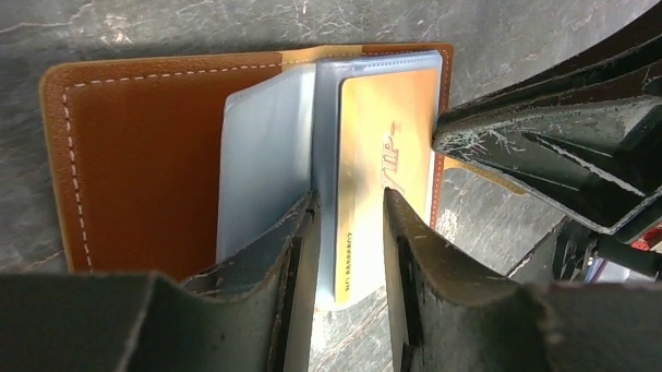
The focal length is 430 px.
Because of the card holder at pixel <143, 166>, which side of the frame is the risky lane, right or left?

Left.

With x growing to the right, is centre_x minus the card holder at pixel <143, 166>'s x less than zero?

No.

